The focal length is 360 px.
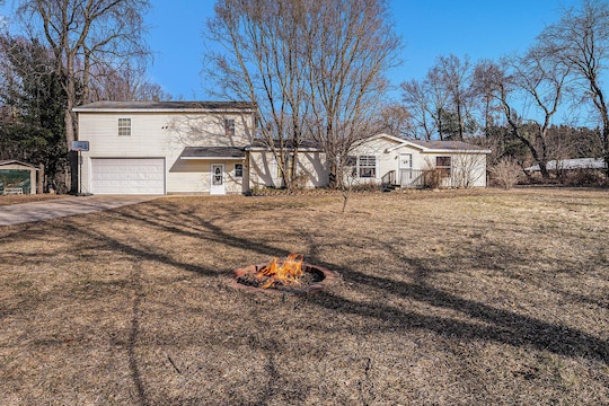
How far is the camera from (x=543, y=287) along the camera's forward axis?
413 cm

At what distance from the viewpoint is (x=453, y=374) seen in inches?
94.5

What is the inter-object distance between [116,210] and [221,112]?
1011 centimetres

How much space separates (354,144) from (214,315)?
17267 mm

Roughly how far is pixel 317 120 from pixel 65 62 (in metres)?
16.2

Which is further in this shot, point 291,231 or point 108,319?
point 291,231

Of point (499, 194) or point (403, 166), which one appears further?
point (403, 166)

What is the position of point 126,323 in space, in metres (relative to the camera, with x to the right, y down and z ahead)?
(-1.56, 1.05, 3.18)

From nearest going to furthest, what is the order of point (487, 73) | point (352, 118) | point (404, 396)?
point (404, 396), point (352, 118), point (487, 73)

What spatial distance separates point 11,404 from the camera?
2071 millimetres

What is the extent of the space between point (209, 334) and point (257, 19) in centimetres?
1903

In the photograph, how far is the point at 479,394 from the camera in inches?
86.8

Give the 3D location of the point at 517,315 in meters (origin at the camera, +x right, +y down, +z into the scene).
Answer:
(1.92, 1.01, 3.36)

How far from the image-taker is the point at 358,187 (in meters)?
20.2

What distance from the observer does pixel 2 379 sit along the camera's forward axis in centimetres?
230

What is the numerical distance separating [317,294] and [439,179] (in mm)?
18923

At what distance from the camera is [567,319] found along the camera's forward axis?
3252mm

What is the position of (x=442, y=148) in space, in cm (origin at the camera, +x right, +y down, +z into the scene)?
(849, -339, 2240)

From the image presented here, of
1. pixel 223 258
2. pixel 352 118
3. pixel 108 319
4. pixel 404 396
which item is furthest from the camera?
pixel 352 118

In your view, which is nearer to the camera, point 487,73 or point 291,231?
point 291,231

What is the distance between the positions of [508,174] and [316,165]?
33.4ft

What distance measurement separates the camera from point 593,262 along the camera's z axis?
201 inches

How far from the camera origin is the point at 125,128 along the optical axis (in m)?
19.7
